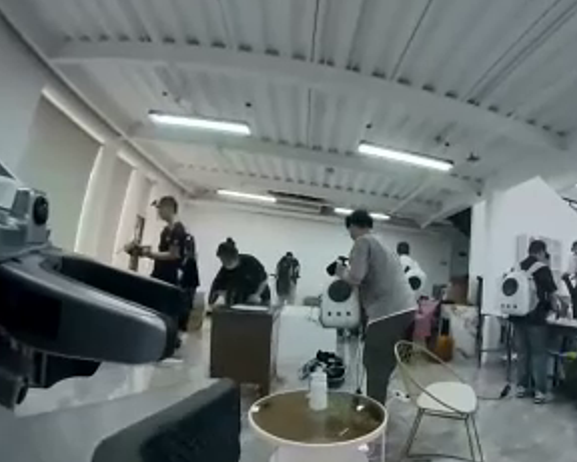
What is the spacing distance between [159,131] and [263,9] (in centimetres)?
268.8

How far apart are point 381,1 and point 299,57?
93.9 centimetres

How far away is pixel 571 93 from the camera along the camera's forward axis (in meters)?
1.725

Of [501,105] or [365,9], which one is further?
[501,105]

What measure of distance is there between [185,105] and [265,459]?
144.53 inches

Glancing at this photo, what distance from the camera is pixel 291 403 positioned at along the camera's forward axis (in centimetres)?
134.5

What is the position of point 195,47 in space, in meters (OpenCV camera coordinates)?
(-0.904, -1.554, 2.600)

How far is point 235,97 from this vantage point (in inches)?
133.90

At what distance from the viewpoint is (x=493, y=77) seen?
1.986m

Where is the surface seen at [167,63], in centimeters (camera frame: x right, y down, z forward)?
(-113.5, -141.2, 263.0)

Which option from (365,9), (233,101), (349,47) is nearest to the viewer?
(365,9)

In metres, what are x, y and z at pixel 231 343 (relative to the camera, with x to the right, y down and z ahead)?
(-0.461, 0.828, 2.358)

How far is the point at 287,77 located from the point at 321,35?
1.523ft

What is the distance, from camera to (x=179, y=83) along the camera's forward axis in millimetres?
3295

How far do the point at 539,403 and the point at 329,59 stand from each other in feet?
11.995

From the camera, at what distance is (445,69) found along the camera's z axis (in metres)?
2.123

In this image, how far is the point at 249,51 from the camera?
256.8cm

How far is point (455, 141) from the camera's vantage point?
3193mm

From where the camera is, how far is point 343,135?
3.783 meters

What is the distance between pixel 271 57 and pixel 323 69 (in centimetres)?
45.7

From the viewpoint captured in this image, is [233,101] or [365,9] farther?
[233,101]

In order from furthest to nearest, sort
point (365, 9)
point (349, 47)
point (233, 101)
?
point (233, 101), point (349, 47), point (365, 9)
